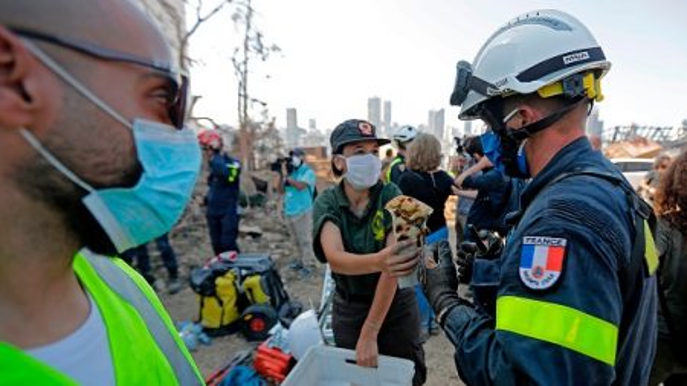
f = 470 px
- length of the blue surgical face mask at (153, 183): 16.7 cm
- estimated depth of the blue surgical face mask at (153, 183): 33.6 cm
